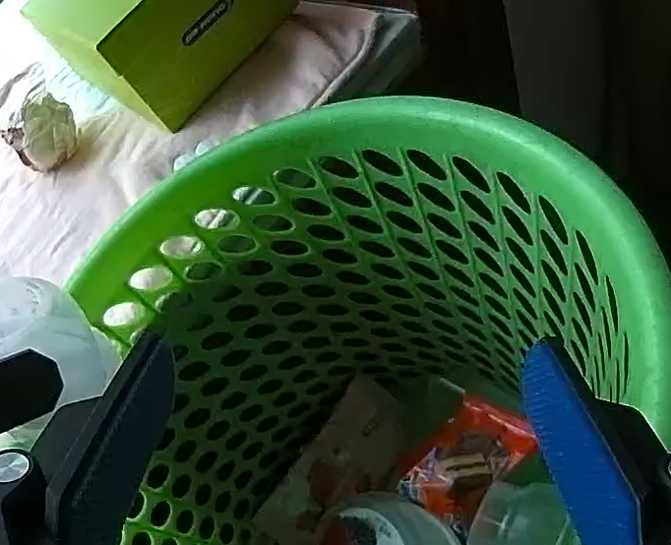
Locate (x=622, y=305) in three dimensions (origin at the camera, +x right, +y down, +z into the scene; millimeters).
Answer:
(95, 13, 186)

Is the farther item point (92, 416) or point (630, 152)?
point (630, 152)

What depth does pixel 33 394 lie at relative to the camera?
152 millimetres

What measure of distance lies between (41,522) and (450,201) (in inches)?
9.68

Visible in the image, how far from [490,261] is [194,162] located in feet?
0.518

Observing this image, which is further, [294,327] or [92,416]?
[294,327]

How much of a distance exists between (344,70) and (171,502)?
0.901 feet

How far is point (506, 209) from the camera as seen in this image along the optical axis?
25.8 cm

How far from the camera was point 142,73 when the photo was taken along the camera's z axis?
14.00 inches

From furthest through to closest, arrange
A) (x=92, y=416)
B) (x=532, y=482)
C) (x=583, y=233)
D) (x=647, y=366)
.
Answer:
(x=532, y=482) → (x=583, y=233) → (x=647, y=366) → (x=92, y=416)

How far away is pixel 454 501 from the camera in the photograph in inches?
13.19

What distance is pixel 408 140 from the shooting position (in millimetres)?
267

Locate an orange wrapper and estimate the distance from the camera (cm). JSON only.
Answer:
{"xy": [467, 464], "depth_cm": 34.2}

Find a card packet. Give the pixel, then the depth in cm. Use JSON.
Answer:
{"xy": [339, 464], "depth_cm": 38.5}

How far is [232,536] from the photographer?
0.334m

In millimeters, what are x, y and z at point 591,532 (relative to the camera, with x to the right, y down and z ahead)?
(39, 42, 83)

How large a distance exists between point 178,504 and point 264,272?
0.140m

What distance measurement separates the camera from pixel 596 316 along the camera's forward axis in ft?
0.748

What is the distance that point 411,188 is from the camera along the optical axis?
0.291m

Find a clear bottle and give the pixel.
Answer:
(526, 523)
